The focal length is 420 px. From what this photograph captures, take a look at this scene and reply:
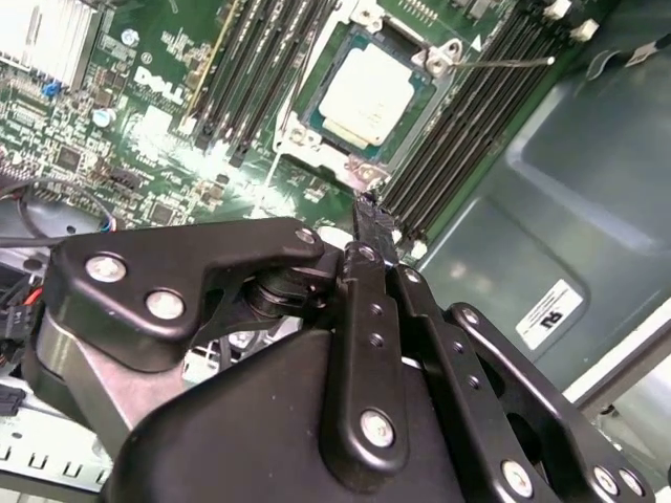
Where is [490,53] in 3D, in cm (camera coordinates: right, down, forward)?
(8.5, -10.7, 22.4)

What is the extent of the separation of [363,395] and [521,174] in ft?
0.672

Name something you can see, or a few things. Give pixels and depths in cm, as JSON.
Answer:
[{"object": "cpu", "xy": [367, 96], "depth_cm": 22.5}]

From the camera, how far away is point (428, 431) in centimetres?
7.7

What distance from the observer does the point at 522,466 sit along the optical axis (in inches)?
2.72

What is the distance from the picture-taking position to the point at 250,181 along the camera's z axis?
25.2 centimetres

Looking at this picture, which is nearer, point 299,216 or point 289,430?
point 289,430

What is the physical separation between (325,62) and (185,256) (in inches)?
6.82

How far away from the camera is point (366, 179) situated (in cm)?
24.9

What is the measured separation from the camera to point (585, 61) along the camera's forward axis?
0.225m

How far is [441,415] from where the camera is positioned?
0.081m

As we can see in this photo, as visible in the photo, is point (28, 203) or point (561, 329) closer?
point (561, 329)

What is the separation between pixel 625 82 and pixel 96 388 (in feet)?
0.808

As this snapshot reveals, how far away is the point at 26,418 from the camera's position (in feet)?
0.725

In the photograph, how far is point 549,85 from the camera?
9.36 inches

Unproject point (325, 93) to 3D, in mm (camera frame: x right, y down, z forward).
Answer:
(-5, -84, 225)

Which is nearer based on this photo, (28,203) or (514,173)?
(514,173)

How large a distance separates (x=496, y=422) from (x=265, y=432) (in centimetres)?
4.3
